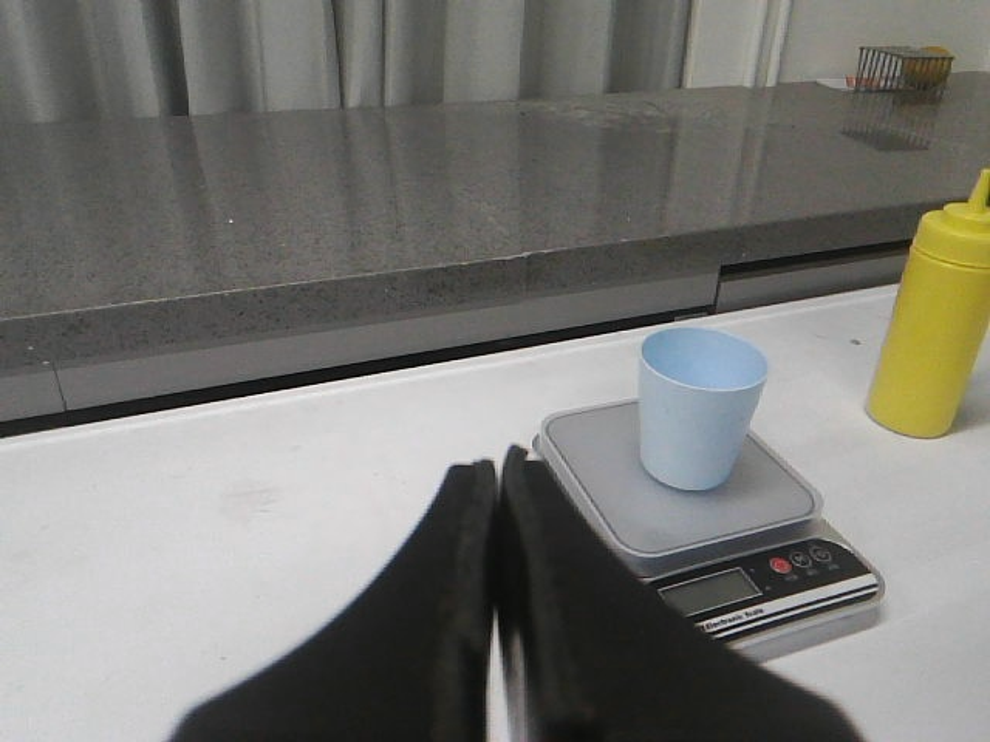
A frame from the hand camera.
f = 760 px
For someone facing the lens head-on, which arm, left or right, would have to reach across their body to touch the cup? right
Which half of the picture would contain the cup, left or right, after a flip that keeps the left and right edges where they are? right
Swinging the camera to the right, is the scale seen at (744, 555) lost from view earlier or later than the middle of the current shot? later
